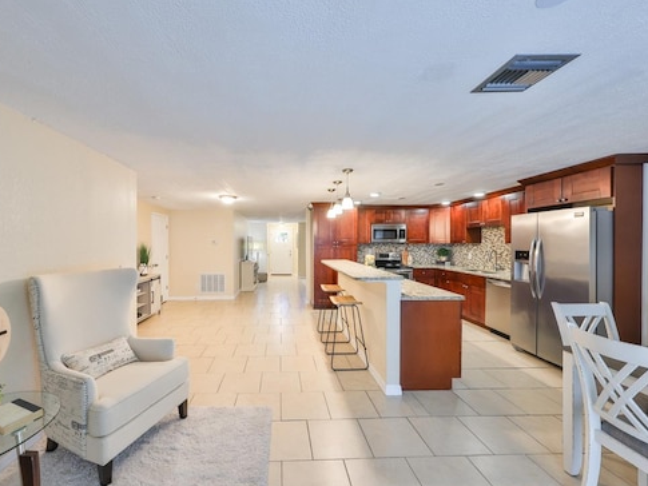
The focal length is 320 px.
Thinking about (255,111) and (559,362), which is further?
(559,362)

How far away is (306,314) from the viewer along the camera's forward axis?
609cm

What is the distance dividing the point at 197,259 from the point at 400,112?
654 cm

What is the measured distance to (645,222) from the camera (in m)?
3.36

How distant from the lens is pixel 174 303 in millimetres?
6951

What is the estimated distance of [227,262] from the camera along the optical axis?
24.7 ft

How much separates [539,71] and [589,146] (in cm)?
179

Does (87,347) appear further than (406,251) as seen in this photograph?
No

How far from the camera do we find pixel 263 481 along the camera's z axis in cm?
179

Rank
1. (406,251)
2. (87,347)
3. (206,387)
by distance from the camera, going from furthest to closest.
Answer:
1. (406,251)
2. (206,387)
3. (87,347)

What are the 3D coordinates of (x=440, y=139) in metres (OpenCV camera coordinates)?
(0.92, -0.84, 2.67)

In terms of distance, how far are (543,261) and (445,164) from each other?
64.0 inches

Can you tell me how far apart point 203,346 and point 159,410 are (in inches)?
81.8

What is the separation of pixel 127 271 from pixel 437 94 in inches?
106

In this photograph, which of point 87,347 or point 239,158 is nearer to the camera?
point 87,347

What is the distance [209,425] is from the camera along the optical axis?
2.30m

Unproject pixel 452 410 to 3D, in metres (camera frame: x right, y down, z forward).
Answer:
(1.06, 1.42, 2.73)

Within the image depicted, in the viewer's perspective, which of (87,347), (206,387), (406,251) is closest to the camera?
(87,347)

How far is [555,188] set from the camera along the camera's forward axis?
3972 mm

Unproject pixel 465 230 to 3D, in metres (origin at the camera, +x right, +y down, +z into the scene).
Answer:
(2.59, -0.22, 6.11)

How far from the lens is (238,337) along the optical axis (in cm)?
452

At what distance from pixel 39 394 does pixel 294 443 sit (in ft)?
5.20

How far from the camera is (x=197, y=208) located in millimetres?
7283
